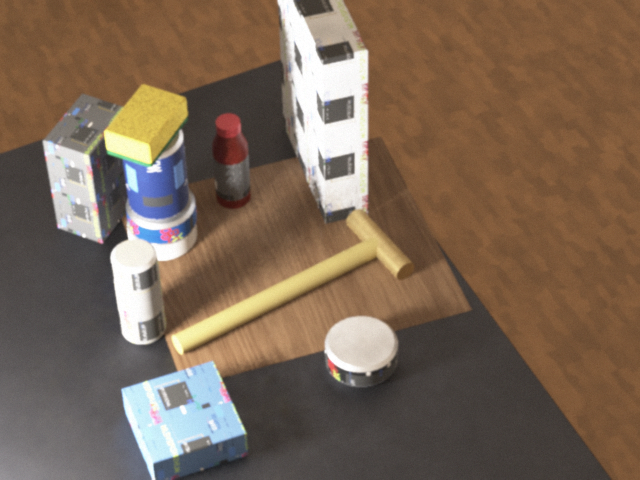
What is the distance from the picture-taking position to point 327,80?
7.069 feet

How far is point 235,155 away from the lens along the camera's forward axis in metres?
2.28

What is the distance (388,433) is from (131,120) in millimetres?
468

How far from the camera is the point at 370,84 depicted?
11.729 ft

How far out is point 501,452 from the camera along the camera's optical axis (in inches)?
81.98

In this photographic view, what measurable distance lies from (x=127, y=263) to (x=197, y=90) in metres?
0.46

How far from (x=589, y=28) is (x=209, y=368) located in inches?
70.27

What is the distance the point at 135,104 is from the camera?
216.9 centimetres

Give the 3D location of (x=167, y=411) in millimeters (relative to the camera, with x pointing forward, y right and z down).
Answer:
(2078, -171, 193)

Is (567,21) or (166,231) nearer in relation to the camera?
(166,231)

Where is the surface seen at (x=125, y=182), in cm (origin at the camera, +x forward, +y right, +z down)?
(232.0, -24.4, -7.2)

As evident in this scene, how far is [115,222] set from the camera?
2.33 meters

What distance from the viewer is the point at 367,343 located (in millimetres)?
2149

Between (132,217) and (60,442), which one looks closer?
(60,442)

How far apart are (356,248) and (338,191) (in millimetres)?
79

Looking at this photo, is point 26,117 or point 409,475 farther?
point 26,117

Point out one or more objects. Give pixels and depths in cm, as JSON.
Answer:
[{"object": "sponge", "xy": [146, 125], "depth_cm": 214.4}, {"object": "box", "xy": [86, 170], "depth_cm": 222.4}]

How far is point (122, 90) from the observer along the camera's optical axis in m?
3.58
